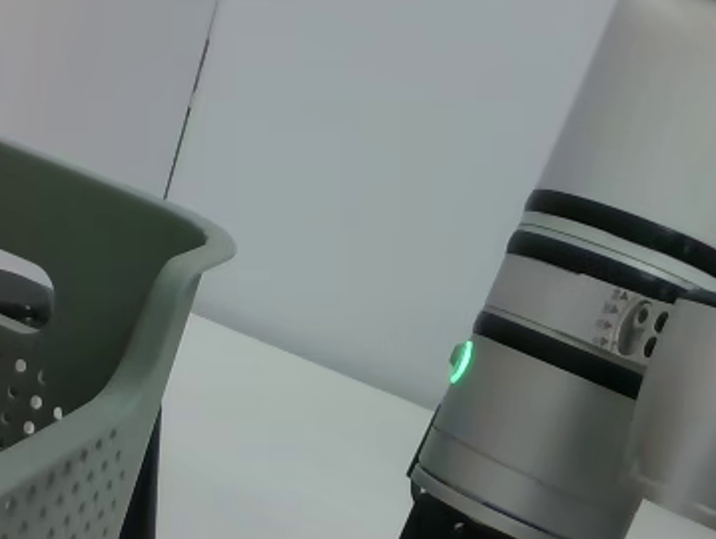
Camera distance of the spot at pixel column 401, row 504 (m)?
Estimated at 0.718 m.
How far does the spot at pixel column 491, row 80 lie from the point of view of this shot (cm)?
Maybe 88.9 cm.
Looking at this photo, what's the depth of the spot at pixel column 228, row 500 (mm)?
It's roughly 649 mm from the lens.
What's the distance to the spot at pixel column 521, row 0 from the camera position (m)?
0.877 m from the camera.
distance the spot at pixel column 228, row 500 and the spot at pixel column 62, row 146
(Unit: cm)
~27.6 cm
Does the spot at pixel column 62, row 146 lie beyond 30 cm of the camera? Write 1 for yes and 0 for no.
1
